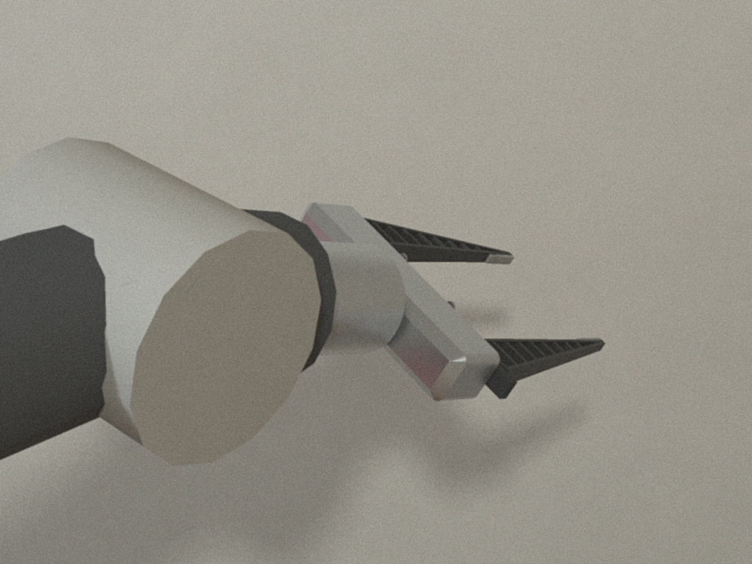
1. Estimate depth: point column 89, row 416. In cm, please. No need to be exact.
52 centimetres.
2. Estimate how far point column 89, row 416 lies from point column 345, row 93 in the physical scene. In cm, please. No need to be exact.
42 centimetres.
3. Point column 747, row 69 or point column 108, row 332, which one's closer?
Point column 108, row 332.
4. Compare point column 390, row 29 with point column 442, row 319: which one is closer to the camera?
Point column 442, row 319.
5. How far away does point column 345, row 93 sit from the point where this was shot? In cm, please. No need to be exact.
90 centimetres.
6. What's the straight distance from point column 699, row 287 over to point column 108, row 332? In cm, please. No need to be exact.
57 centimetres.
